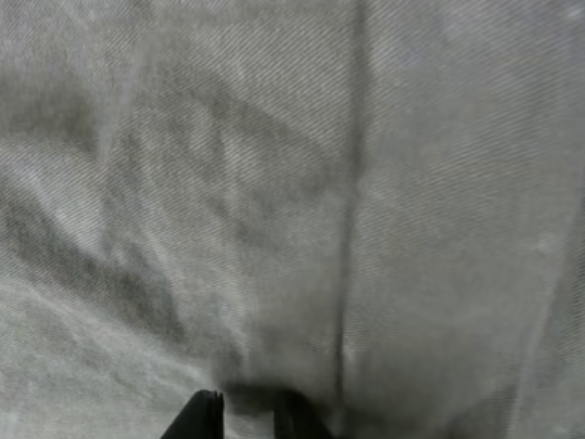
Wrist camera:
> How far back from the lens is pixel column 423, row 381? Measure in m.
0.085 m
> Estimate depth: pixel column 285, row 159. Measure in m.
0.078 m
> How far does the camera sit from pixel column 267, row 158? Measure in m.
0.079 m
